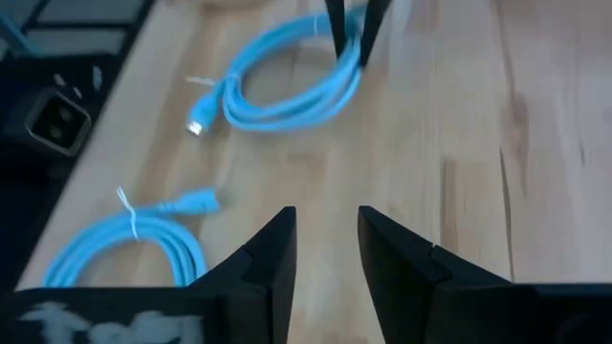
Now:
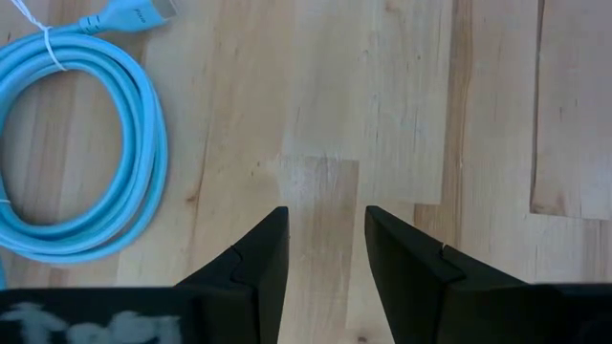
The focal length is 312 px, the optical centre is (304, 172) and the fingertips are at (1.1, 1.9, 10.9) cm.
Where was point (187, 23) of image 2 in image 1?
[236, 210]
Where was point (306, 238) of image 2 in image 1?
out of view
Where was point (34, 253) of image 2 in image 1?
out of view
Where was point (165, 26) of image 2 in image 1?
[220, 213]
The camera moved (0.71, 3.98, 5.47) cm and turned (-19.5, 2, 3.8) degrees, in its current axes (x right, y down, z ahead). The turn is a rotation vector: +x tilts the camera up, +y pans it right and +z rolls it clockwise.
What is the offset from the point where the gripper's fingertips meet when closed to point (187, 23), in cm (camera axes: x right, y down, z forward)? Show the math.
Same point in image 1: (236, 210)
Lens distortion: small
Corrected for the turn = (236, 210) rotated by (19.5, -2, -3.8) degrees = (222, 107)
Shift in y = 107 − 23 = 84 px
Pixels from centre = 107 − 172 = -65 px
Depth = (focal length × move down − pixels from centre × move ahead) ÷ shift = (312 × 3.98 − (-65) × 5.47) ÷ 84 = (1241.76 − (-355.55)) ÷ 84 = 1597.31 ÷ 84 = 19.0 cm
Right of the camera = (x − centre x) × depth ÷ focal length = (187 − 304) × 19.0 ÷ 312 = -7.1 cm
Down from the camera = (y − centre y) × depth ÷ focal length = (23 − 172) × 19.0 ÷ 312 = -9.1 cm
Offset = (right, down, depth) − fingertips = (-7.1, -9.1, 19.0) − (1.1, 1.9, 10.9) = (-8.2, -11.0, 8.1) cm
Would closing now pinch that exact spot? no
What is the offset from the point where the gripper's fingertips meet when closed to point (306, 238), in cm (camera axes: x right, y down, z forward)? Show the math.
Same point in image 1: out of view, so can't triangulate
Depth ≈ 16.4 cm
Right of the camera = (x − centre x) × depth ÷ focal length = (306 − 304) × 16.4 ÷ 312 = 0.1 cm
Down from the camera = (y − centre y) × depth ÷ focal length = (238 − 172) × 16.4 ÷ 312 = 3.5 cm
Offset = (right, down, depth) − fingertips = (0.1, 3.5, 16.4) − (1.1, 1.9, 10.9) = (-1.0, 1.6, 5.5) cm
Would closing now pinch that exact spot? no
